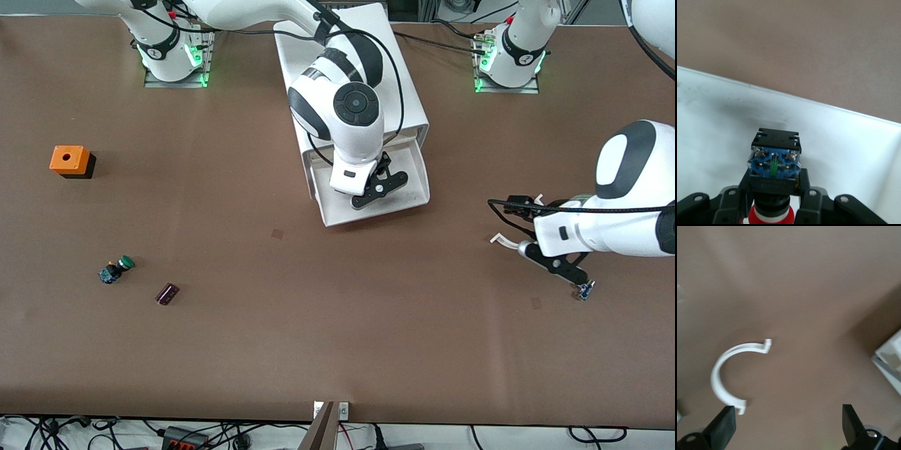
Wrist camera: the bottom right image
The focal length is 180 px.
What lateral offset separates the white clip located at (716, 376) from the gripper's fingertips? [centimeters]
17.6 cm left
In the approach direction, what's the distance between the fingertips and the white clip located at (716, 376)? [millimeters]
228 mm
